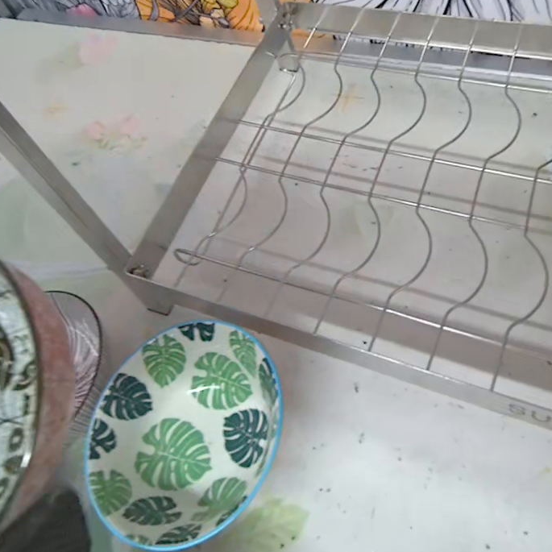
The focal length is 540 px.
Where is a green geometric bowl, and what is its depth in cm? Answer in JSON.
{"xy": [190, 410], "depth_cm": 37.0}
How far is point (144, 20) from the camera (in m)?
0.695
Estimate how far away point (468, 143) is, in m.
0.468
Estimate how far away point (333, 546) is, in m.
0.322
